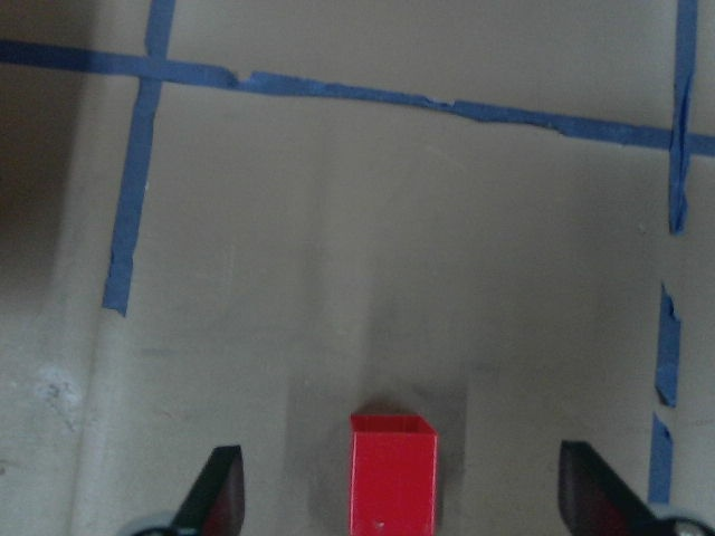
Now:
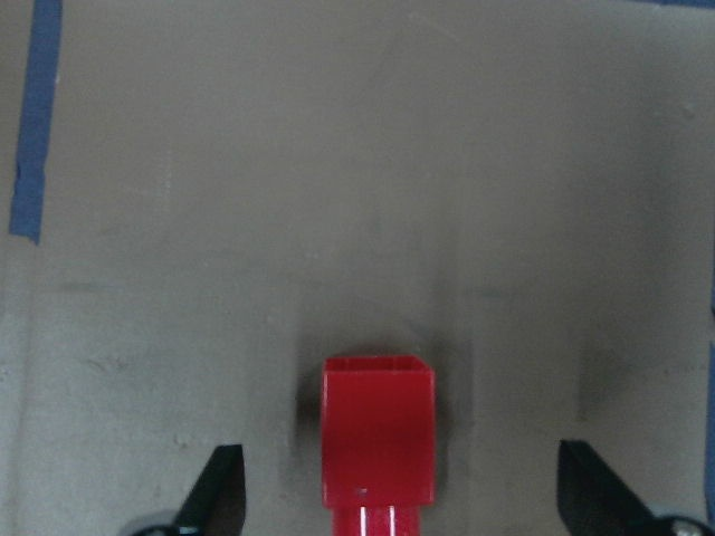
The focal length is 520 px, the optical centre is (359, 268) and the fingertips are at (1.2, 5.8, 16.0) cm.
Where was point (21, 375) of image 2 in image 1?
[107, 421]
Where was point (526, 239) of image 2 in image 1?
[510, 325]
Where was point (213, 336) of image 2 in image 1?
[261, 395]
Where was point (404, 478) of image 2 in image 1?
[412, 516]
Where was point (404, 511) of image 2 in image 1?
out of view
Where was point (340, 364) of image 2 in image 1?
[361, 421]
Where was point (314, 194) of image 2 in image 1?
[345, 284]
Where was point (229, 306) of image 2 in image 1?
[275, 371]
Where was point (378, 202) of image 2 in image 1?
[395, 292]
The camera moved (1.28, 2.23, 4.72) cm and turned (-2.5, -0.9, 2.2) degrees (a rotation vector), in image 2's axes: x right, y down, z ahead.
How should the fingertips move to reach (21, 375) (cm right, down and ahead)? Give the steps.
Match in image 1: (107, 421)
Lens distortion: small
Corrected for the turn = (107, 421) rotated by (2.5, 0.9, -2.2) degrees = (125, 405)
Parallax in x = 125 − 21 = 104 px
Pixels from centre = 125 − 359 = -234 px
Depth = (focal length × move right − pixels from centre × move ahead) / parallax = (520 × 1.28 − (-234) × 4.72) / 104 = (665.6 − (-1104.48)) / 104 = 1770.08 / 104 = 17.0 cm
Right of the camera = (x − centre x) × depth / focal length = (21 − 359) × 17.0 / 520 = -11.1 cm
Down from the camera = (y − centre y) × depth / focal length = (375 − 268) × 17.0 / 520 = 3.5 cm
Offset = (right, down, depth) − fingertips = (-11.1, 3.5, 17.0) − (1.2, 5.8, 16.0) = (-12.3, -2.3, 1.0) cm
If I closed now, would that point be between the fingertips? no
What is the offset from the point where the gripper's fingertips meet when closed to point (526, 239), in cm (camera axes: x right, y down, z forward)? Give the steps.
Match in image 1: (510, 325)
Lens distortion: small
Corrected for the turn = (510, 325) rotated by (2.5, 0.9, -2.2) degrees = (520, 296)
Parallax in y = 296 − 239 = 57 px
Pixels from centre = 296 − 268 = 28 px
Depth = (focal length × move down − pixels from centre × move ahead) / parallax = (520 × 2.23 − 28 × 4.72) / 57 = (1159.6 − 132.16) / 57 = 1027.44 / 57 = 18.0 cm
Right of the camera = (x − centre x) × depth / focal length = (526 − 359) × 18.0 / 520 = 5.8 cm
Down from the camera = (y − centre y) × depth / focal length = (239 − 268) × 18.0 / 520 = -1.0 cm
Offset = (right, down, depth) − fingertips = (5.8, -1.0, 18.0) − (1.2, 5.8, 16.0) = (4.6, -6.8, 2.0) cm
If I closed now, would that point be between the fingertips? no
